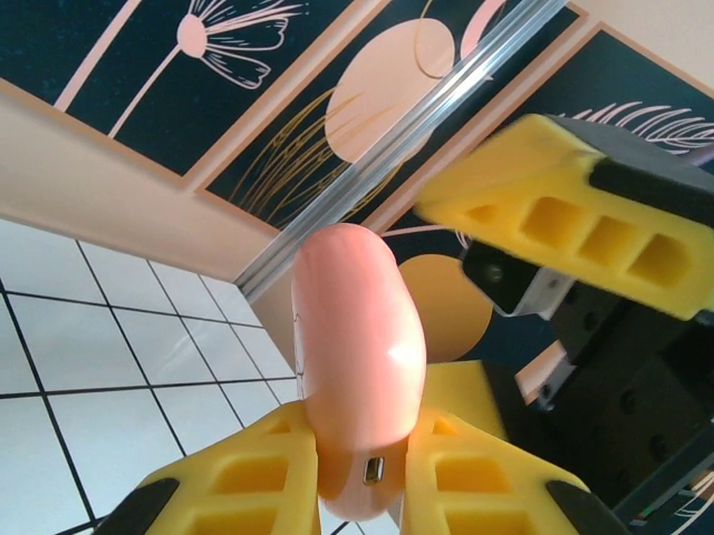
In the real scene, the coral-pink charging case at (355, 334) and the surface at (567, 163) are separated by 5.5 centimetres, point to point.
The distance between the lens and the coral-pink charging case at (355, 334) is 7.2 centimetres.
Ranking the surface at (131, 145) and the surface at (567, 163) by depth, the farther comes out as the surface at (131, 145).
